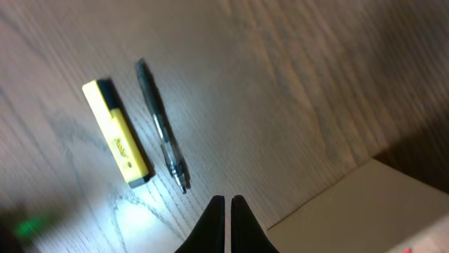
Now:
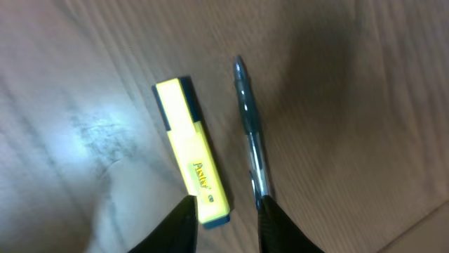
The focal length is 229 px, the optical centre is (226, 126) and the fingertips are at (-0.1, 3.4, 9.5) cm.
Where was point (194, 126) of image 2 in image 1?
[110, 112]
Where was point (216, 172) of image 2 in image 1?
[133, 145]
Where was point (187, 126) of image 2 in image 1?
[105, 112]
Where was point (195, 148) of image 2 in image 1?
[114, 129]
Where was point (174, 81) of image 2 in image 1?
[93, 82]
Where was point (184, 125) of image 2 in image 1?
[104, 112]
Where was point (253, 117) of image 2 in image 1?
[154, 103]
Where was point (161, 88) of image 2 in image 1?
[84, 88]
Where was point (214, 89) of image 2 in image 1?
[127, 85]
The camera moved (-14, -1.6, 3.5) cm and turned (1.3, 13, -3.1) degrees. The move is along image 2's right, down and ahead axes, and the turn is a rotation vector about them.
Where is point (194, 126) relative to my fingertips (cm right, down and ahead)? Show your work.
In image 1: (110, 112)
Lens distortion: small
With the camera's turn undone = (110, 112) rotated by (-1.3, -13, 3.1) degrees = (36, 107)
Parallax in x = 36 - 194 = -158 px
Pixels from centre = 36 - 226 = -190 px
Depth = (focal length * move right - pixels from centre * move ahead) / parallax = (229 * (-14) - (-190) * 3.5) / (-158) = (-3206 - (-665)) / (-158) = -2541 / (-158) = 16.1 cm
Right of the camera = (x - centre x) * depth / focal length = (194 - 226) * 16.1 / 229 = -2.2 cm
Down from the camera = (y - centre y) * depth / focal length = (126 - 126) * 16.1 / 229 = 0.0 cm
Offset = (right, down, depth) - fingertips = (-2.2, 0.0, 16.1) - (-0.1, 3.4, 9.5) = (-2.1, -3.4, 6.6) cm
Between the fingers? no
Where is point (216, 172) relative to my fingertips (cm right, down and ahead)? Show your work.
In image 1: (133, 145)
Lens distortion: small
With the camera's turn undone = (133, 145) rotated by (-1.3, -13, 3.1) degrees = (64, 146)
Parallax in x = 64 - 216 = -152 px
Pixels from centre = 64 - 226 = -162 px
Depth = (focal length * move right - pixels from centre * move ahead) / parallax = (229 * (-14) - (-162) * 3.5) / (-152) = (-3206 - (-567)) / (-152) = -2639 / (-152) = 17.4 cm
Right of the camera = (x - centre x) * depth / focal length = (216 - 226) * 17.4 / 229 = -0.8 cm
Down from the camera = (y - centre y) * depth / focal length = (172 - 126) * 17.4 / 229 = 3.5 cm
Offset = (right, down, depth) - fingertips = (-0.8, 3.5, 17.4) - (-0.1, 3.4, 9.5) = (-0.7, 0.1, 7.9) cm
Between the fingers? no
